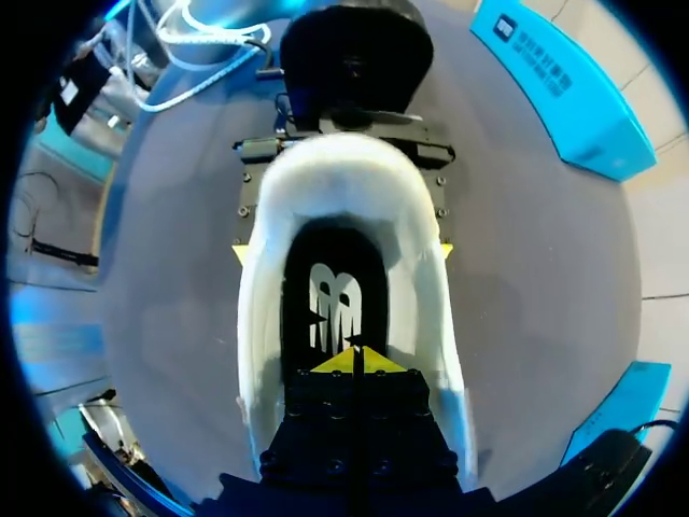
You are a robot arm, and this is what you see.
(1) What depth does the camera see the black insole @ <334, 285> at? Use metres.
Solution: 0.118 metres
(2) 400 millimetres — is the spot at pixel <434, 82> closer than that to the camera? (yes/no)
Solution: yes
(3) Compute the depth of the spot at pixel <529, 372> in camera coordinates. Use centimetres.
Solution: 15.7 centimetres
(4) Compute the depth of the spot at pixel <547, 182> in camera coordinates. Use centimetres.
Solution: 18.3 centimetres
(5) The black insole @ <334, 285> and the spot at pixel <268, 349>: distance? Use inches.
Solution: 1.9 inches
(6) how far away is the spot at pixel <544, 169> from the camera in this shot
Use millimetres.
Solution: 185 millimetres
